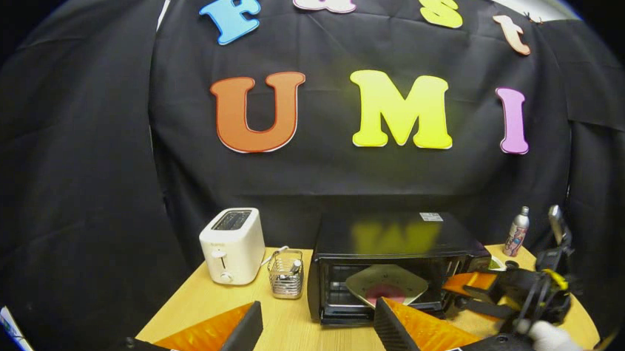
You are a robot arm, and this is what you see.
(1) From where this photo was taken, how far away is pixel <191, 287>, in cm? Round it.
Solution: 47
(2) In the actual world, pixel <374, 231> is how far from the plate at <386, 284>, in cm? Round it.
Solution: 14
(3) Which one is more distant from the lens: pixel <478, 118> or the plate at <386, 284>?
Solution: pixel <478, 118>
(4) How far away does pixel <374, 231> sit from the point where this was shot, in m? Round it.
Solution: 0.42
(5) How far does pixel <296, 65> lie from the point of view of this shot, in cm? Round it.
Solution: 70
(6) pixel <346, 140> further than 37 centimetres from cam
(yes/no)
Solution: Yes
